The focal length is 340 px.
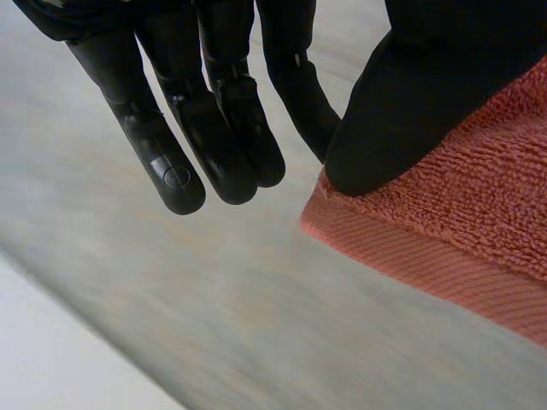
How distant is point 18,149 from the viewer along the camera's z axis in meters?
0.691

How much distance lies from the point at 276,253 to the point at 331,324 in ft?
0.422

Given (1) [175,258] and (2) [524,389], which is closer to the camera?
(2) [524,389]

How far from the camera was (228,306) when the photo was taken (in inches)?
20.55

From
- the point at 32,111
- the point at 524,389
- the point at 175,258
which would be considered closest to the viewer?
the point at 524,389

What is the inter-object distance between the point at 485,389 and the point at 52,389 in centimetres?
66.0

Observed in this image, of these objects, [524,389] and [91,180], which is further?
[91,180]

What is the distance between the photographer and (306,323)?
48.6cm

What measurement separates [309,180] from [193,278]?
0.244 metres

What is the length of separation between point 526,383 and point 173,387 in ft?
1.605

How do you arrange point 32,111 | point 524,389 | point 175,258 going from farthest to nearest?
point 32,111 → point 175,258 → point 524,389

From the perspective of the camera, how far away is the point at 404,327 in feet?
1.472

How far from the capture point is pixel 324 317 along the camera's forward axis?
47.9cm

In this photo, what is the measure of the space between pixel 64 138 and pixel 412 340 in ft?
2.330

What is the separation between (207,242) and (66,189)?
0.322m

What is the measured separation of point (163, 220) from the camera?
57.3 cm

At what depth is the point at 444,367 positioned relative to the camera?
0.429 m

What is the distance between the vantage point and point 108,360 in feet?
1.785

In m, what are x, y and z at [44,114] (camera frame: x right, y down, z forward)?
(-0.473, -0.192, 0.683)

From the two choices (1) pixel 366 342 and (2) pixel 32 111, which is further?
(2) pixel 32 111

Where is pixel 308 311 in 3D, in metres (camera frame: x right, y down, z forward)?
(0.049, 0.150, 0.487)

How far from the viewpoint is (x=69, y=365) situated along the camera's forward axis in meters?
0.553

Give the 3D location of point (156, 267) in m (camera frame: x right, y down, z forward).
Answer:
(-0.199, 0.101, 0.566)
